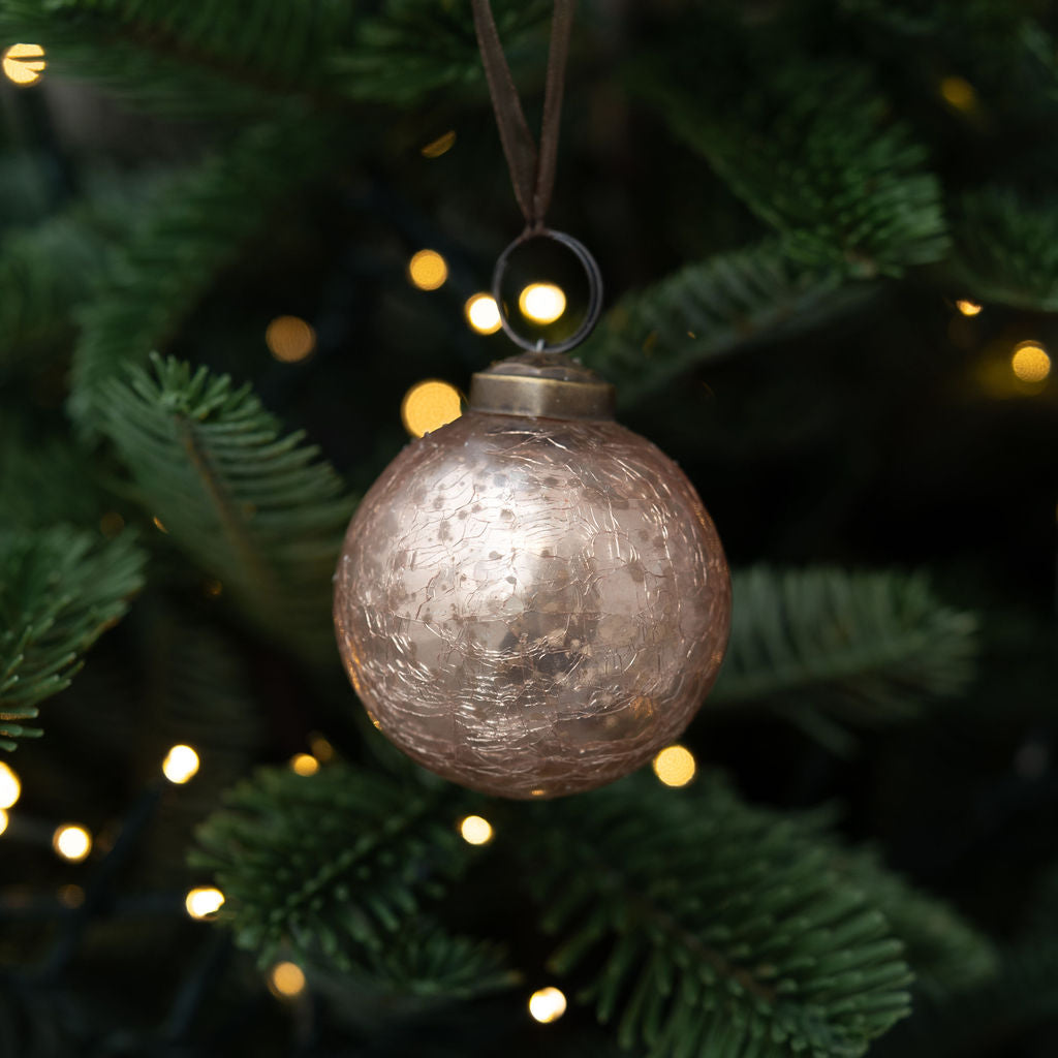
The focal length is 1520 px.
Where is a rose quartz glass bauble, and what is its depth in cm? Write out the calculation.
Location: (531, 591)
Edges: (522, 795), (540, 353)
Size in the image = sqrt((540 - 522)^2 + (795 - 353)^2) = 442 px
Real size: about 7.8 cm
Depth = focal length * real size / size in the image = 1520 * 7.8 / 442 = 26.8 cm
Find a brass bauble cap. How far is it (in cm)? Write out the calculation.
Location: (541, 389)
Edges: (470, 384), (614, 394)
Size in the image = sqrt((614 - 470)^2 + (394 - 384)^2) = 144 px
Real size: about 2.6 cm
Depth = focal length * real size / size in the image = 1520 * 2.6 / 144 = 27.4 cm
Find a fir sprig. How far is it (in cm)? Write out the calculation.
Location: (235, 495)
Edges: (137, 368), (333, 650)
Size in the image = sqrt((333 - 137)^2 + (650 - 368)^2) = 343 px
Real size: about 6.6 cm
Depth = focal length * real size / size in the image = 1520 * 6.6 / 343 = 29.2 cm
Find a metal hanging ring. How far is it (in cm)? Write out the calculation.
Location: (591, 290)
Edges: (545, 227), (559, 351)
Size in the image = sqrt((559 - 545)^2 + (351 - 227)^2) = 125 px
Real size: about 2.4 cm
Depth = focal length * real size / size in the image = 1520 * 2.4 / 125 = 29.2 cm
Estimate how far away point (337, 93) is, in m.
0.324
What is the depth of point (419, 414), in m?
0.356
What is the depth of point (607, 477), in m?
0.270
